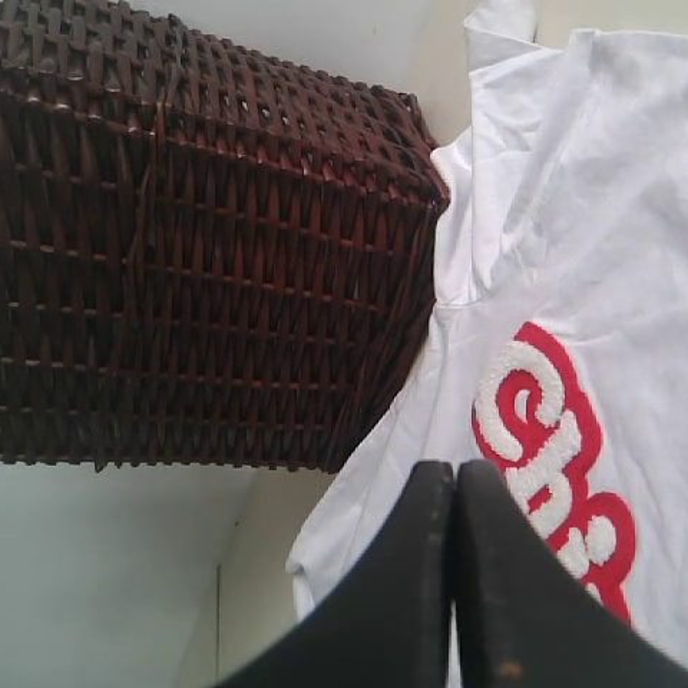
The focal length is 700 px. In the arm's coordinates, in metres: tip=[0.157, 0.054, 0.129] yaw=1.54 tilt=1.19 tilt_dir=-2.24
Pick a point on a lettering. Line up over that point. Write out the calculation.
Lettering: pixel (546, 452)
Where the gripper would land: right of the image
Error right in the image ≈ -0.184 m
Error up in the image ≈ 0.022 m
Image right, in the arm's axes = (cos(yaw), sin(yaw)) = (cos(1.54), sin(1.54)) = (0.031, 1.000)
Image up, in the arm's axes = (-sin(yaw), cos(yaw)) = (-1.000, 0.031)
Move = error right × image right + error up × image up = -0.184 × (0.031, 1.000) + 0.022 × (-1.000, 0.031) = (-0.028, -0.183) m
New position = tip + move = (0.157, 0.054) + (-0.028, -0.183) = (0.129, -0.129) m
Length of the move = √((-0.028)² + (-0.183)²) = 0.185 m
Lined up before moving (within 0.02 m)? 0.185 ≥ 0.02, so no
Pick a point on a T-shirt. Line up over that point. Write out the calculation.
T-shirt: pixel (668, 244)
Where the gripper would land: right of the image
Error right in the image ≈ -0.098 m
Error up in the image ≈ 0.106 m
Image right, in the arm's axes = (cos(yaw), sin(yaw)) = (cos(1.54), sin(1.54)) = (0.031, 1.000)
Image up, in the arm's axes = (-sin(yaw), cos(yaw)) = (-1.000, 0.031)
Move = error right × image right + error up × image up = -0.098 × (0.031, 1.000) + 0.106 × (-1.000, 0.031) = (-0.109, -0.095) m
New position = tip + move = (0.157, 0.054) + (-0.109, -0.095) = (0.048, -0.041) m
Length of the move = √((-0.109)² + (-0.095)²) = 0.145 m
Lined up before moving (within 0.02 m)? 0.145 ≥ 0.02, so no
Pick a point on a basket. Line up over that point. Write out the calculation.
Basket: pixel (182, 244)
Where the gripper would land: right of the image
Error right in the image ≈ -0.335 m
Error up in the image ≈ 0.148 m
Image right, in the arm's axes = (cos(yaw), sin(yaw)) = (cos(1.54), sin(1.54)) = (0.031, 1.000)
Image up, in the arm's axes = (-sin(yaw), cos(yaw)) = (-1.000, 0.031)
Move = error right × image right + error up × image up = -0.335 × (0.031, 1.000) + 0.148 × (-1.000, 0.031) = (-0.158, -0.330) m
New position = tip + move = (0.157, 0.054) + (-0.158, -0.330) = (-0.001, -0.276) m
Length of the move = √((-0.158)² + (-0.330)²) = 0.366 m
Lined up before moving (within 0.02 m)? 0.366 ≥ 0.02, so no
